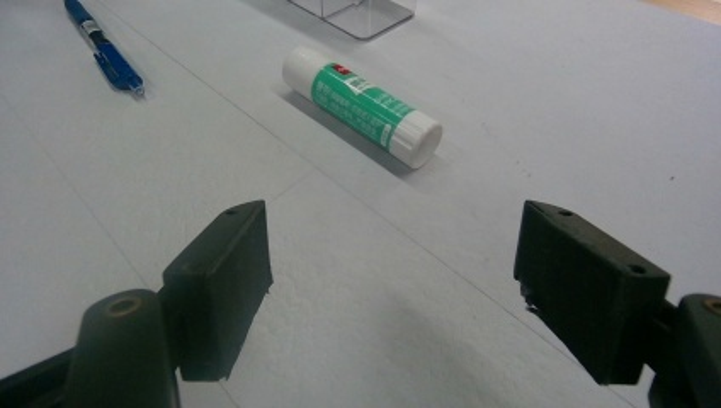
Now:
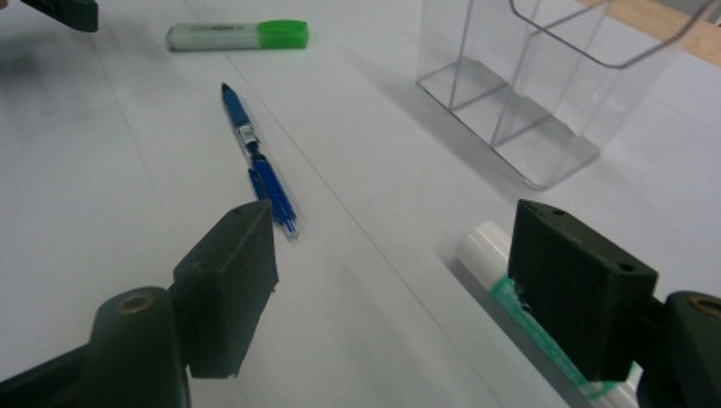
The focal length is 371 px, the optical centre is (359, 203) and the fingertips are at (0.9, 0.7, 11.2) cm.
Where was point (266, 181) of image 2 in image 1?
[111, 59]
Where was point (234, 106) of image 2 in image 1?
[76, 8]
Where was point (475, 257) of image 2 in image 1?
[296, 72]
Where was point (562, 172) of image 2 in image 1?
[380, 27]
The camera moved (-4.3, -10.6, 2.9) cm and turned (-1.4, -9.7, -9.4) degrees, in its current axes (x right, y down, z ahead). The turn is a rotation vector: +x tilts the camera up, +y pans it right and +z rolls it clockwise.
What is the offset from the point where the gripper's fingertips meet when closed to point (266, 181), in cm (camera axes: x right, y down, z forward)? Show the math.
In image 1: (111, 59)
Lens distortion: small
With the camera's turn undone = (111, 59) rotated by (1.4, 9.7, 9.4) degrees = (216, 30)
Shift in y = 30 - 181 = -151 px
Pixels from centre = 30 - 203 = -173 px
Depth = (focal length * move down - pixels from centre * move ahead) / shift = (371 * (-10.6) - (-173) * 2.9) / (-151) = (-3932.6 - (-501.7)) / (-151) = -3430.9 / (-151) = 22.7 cm
Right of the camera = (x - centre x) * depth / focal length = (266 - 359) * 22.7 / 371 = -5.7 cm
Down from the camera = (y - centre y) * depth / focal length = (181 - 203) * 22.7 / 371 = -1.3 cm
From the fingertips = (right, down, depth) - fingertips = (-5.7, -1.3, 22.7) - (0.9, 0.7, 11.2) = (-6.6, -2.0, 11.5) cm
Between the fingers? no
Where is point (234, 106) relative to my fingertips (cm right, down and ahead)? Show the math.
In image 1: (76, 8)
Lens distortion: small
With the camera's turn undone = (76, 8) rotated by (1.4, 9.7, 9.4) degrees = (193, -19)
Shift in y = -19 - 106 = -125 px
Pixels from centre = -19 - 203 = -222 px
Depth = (focal length * move down - pixels from centre * move ahead) / shift = (371 * (-10.6) - (-222) * 2.9) / (-125) = (-3932.6 - (-643.8)) / (-125) = -3288.8 / (-125) = 26.3 cm
Right of the camera = (x - centre x) * depth / focal length = (234 - 359) * 26.3 / 371 = -8.9 cm
Down from the camera = (y - centre y) * depth / focal length = (106 - 203) * 26.3 / 371 = -6.9 cm
From the fingertips = (right, down, depth) - fingertips = (-8.9, -6.9, 26.3) - (0.9, 0.7, 11.2) = (-9.8, -7.6, 15.1) cm
Between the fingers? no
